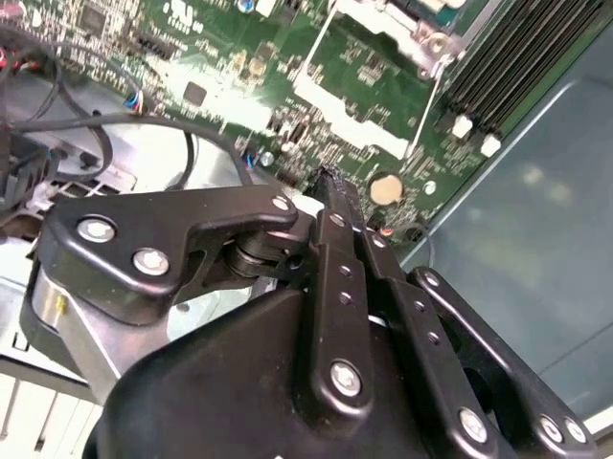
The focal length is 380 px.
The surface at (122, 120) farther than the surface at (283, 382) by? Measure in centimetres. Round it. Digits only.
14
How far away from the viewer does the surface at (42, 69) sit? Measure in centimetres. Round it. Digits only.
20
I'd like to know which is nearer the camera: the surface at (491, 189) or the surface at (275, 263).
surface at (275, 263)
More than 30 cm between the camera and the surface at (162, 99)? Answer yes or no.
no
the depth at the surface at (107, 77)? Measure in centimetres. Round it. Digits only.
20
